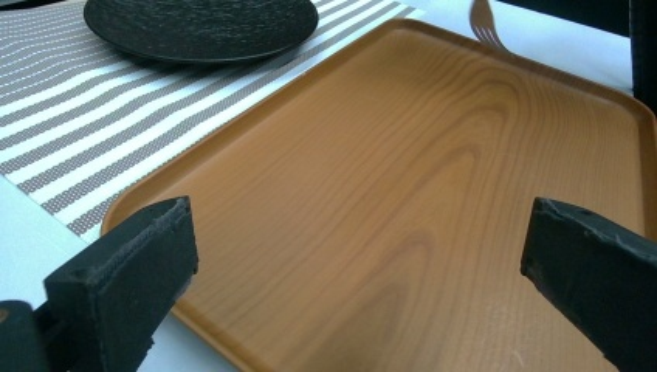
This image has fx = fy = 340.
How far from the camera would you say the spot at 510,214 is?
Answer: 21.1 cm
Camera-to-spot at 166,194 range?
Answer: 19.2 cm
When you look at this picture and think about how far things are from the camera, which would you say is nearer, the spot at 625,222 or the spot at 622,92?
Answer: the spot at 625,222
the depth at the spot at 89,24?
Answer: 27.3 cm
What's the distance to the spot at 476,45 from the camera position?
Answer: 36.1 cm
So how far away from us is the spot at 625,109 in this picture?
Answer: 31.1 cm
